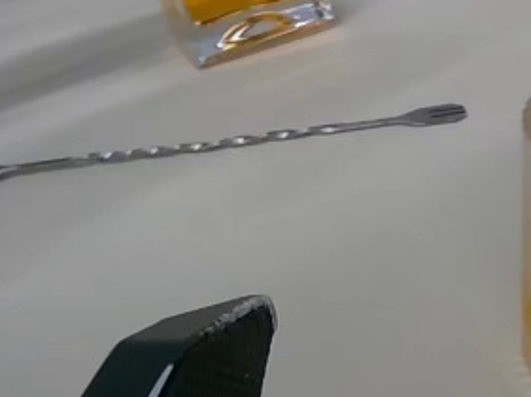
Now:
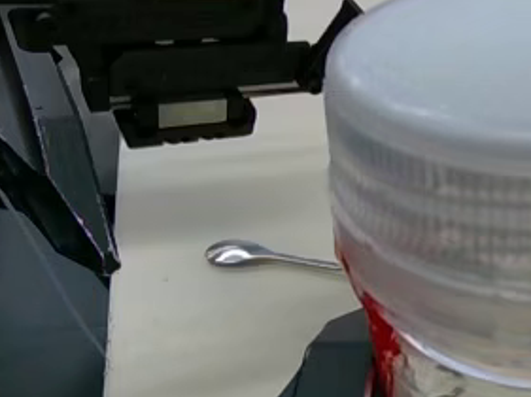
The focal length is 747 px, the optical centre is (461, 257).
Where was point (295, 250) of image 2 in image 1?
[31, 160]
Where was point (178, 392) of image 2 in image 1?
out of view
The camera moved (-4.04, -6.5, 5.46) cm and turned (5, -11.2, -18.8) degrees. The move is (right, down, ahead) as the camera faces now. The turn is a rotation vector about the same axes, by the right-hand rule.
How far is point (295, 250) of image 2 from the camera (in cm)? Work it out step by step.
Match in image 1: (31, 160)
Lens distortion: too large to triangulate
Depth ≈ 34.4 cm
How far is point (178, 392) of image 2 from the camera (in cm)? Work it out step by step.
Match in image 1: out of view, so can't triangulate
Depth ≈ 27.3 cm
